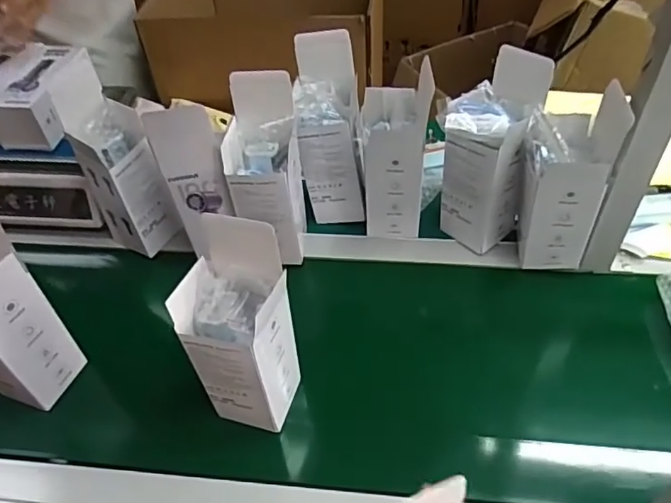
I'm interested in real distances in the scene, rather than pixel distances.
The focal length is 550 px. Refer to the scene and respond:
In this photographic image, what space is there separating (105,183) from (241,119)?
0.19 meters

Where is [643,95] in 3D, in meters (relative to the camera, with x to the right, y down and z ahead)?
(0.299, -0.151, 0.538)

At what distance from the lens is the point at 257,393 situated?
21.04 inches

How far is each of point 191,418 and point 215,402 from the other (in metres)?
0.12

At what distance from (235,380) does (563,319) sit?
0.57 m

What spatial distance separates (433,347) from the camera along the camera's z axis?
0.87m

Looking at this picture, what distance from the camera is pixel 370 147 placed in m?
0.66

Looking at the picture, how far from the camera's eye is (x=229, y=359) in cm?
50.3

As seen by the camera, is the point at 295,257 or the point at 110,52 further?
the point at 110,52

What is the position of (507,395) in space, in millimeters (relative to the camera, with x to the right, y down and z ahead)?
(301, 253, 970)

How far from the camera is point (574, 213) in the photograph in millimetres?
619

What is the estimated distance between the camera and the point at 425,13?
1907 mm

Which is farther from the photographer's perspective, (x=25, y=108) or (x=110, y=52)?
(x=110, y=52)

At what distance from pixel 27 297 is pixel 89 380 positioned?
364 mm

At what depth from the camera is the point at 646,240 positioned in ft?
2.46

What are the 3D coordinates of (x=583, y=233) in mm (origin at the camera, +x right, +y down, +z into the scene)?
(293, -21, 654)

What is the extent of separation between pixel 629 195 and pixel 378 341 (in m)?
0.41

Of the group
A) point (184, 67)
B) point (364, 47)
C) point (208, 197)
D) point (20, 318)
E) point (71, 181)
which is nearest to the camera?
point (20, 318)

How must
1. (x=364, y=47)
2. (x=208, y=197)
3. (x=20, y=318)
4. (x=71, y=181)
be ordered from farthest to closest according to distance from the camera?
(x=364, y=47) → (x=71, y=181) → (x=208, y=197) → (x=20, y=318)

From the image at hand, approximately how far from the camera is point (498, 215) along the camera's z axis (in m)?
0.71

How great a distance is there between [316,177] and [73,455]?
581mm

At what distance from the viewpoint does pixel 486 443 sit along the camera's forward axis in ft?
3.21
